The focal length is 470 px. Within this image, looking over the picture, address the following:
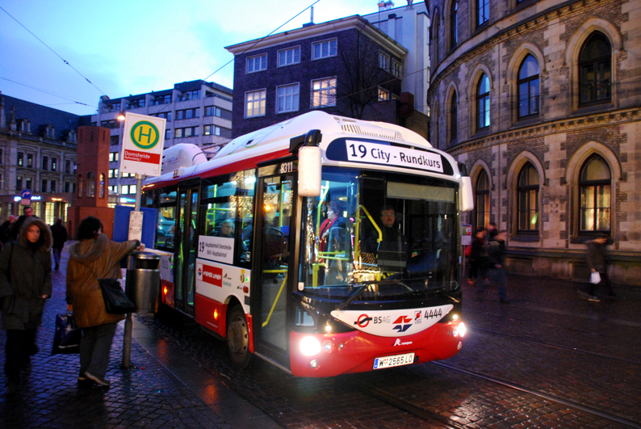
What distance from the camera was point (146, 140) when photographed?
7.25 meters

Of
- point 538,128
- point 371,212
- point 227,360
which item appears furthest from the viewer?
point 538,128

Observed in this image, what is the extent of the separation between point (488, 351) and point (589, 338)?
7.64 feet

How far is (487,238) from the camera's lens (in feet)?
49.0

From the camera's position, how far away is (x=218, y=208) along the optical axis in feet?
22.4

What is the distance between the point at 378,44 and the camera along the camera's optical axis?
34375mm

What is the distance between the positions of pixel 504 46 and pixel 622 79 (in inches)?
200

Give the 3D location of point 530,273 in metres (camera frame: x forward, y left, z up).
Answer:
(17.98, -7.98, -2.24)

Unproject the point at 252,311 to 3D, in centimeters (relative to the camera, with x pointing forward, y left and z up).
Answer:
(554, 80, -113)

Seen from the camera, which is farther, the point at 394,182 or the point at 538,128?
the point at 538,128

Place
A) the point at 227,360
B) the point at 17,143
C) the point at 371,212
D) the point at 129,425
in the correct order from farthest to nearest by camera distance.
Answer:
the point at 17,143, the point at 227,360, the point at 371,212, the point at 129,425

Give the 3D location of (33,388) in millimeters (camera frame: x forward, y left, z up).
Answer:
(5000, 3027, -1831)

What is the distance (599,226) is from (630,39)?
20.1 ft

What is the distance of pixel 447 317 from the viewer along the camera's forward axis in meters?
5.31

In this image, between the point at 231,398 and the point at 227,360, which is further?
the point at 227,360

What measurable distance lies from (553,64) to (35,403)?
18.6 metres

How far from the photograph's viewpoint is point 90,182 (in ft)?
136

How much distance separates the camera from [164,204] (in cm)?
916

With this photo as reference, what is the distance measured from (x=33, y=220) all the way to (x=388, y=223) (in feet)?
12.7

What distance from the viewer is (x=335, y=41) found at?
106 feet

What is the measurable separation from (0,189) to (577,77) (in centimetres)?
7589

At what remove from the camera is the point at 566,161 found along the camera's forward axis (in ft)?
55.7

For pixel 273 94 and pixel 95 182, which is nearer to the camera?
pixel 273 94
